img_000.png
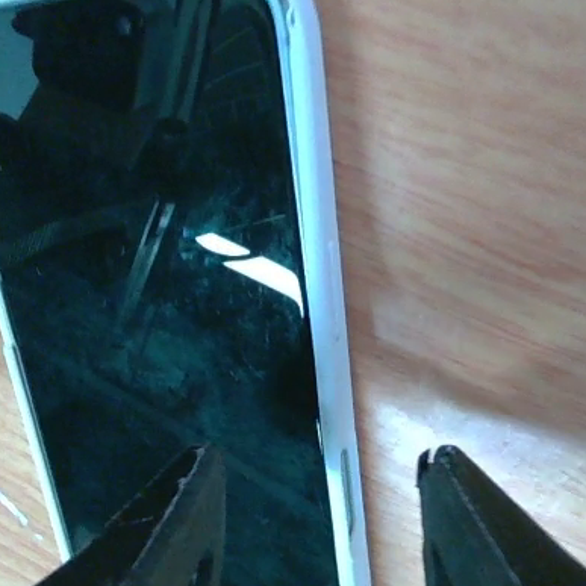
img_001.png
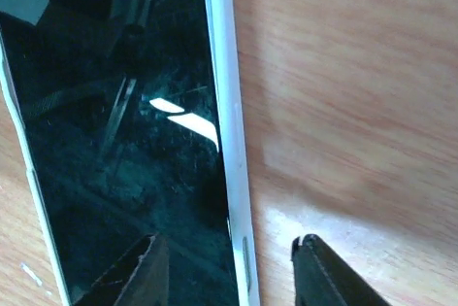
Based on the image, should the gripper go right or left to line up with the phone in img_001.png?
left
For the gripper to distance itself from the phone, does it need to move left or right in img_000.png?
right
